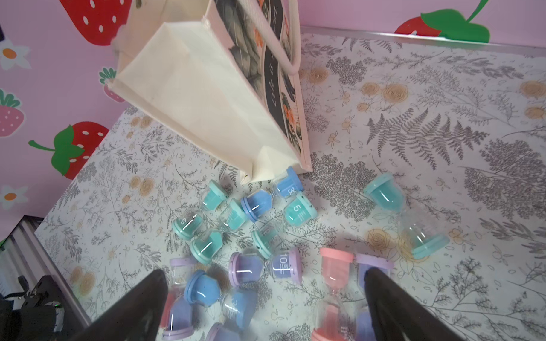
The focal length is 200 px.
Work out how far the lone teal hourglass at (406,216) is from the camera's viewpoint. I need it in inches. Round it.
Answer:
11
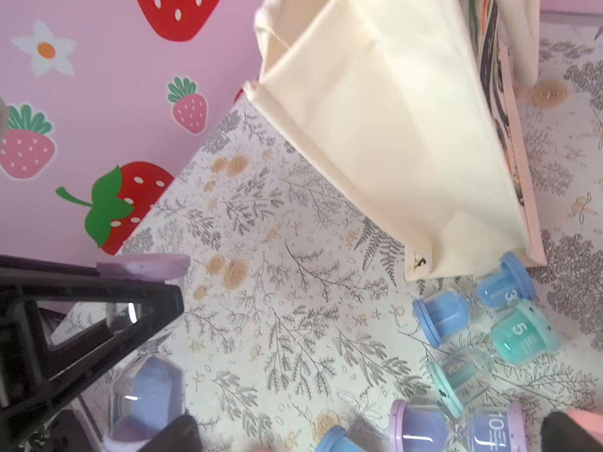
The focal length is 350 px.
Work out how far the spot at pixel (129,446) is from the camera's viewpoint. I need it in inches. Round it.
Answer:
7
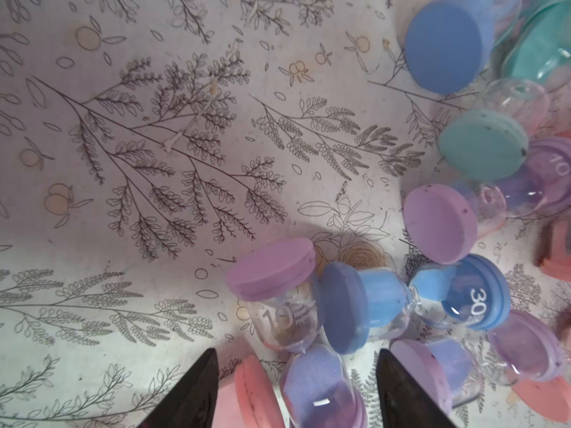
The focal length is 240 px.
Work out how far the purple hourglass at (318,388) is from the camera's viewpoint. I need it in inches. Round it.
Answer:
5
